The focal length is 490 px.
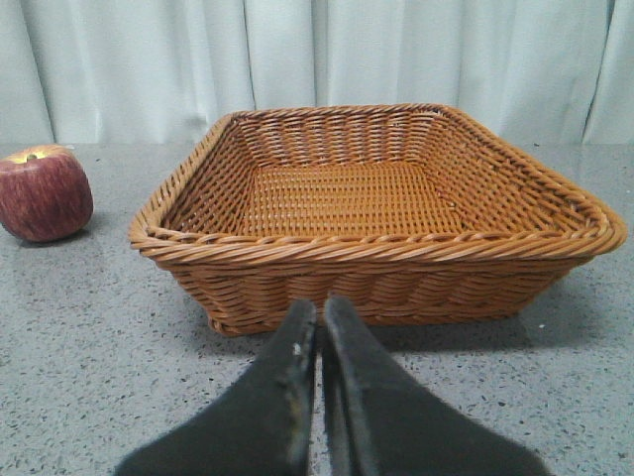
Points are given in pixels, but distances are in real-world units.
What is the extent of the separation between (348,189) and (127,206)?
204mm

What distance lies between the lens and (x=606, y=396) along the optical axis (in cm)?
22.1

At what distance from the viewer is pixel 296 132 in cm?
51.7

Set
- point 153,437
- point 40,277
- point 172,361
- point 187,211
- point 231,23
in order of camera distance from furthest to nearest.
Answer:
point 231,23 → point 40,277 → point 187,211 → point 172,361 → point 153,437

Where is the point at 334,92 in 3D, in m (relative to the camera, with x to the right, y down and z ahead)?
(0.022, -0.163, 0.635)

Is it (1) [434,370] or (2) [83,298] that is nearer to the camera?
(1) [434,370]

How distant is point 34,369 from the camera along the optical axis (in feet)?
0.801

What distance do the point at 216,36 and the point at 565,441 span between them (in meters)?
0.559

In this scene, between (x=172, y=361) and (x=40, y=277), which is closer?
(x=172, y=361)

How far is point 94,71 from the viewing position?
2.085 feet

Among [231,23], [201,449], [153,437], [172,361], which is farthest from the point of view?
[231,23]

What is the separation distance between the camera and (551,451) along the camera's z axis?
0.194 m

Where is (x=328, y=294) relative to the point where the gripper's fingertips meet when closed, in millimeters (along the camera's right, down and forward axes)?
(6, 5, 131)

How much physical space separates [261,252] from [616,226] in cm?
16.7

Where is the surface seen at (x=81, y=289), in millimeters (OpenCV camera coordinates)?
(-151, 45, 315)

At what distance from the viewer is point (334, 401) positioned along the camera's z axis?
8.9cm

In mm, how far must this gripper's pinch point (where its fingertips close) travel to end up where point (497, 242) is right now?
128

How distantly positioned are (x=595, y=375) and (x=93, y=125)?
655 mm

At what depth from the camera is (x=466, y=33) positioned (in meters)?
0.614

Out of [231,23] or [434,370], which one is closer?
[434,370]

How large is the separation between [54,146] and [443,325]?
1.045 feet

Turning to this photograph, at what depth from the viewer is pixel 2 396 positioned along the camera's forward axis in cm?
22.7

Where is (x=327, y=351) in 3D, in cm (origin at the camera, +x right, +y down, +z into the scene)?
(0.2, 2.6, 9.7)

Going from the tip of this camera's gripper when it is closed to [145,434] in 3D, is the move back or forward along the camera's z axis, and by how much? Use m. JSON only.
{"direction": "forward", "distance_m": 0.089}

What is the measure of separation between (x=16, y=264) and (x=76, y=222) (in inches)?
1.98

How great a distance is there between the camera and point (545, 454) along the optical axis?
0.633 ft

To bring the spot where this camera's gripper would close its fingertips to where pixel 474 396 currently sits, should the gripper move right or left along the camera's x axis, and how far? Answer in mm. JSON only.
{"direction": "right", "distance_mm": 71}
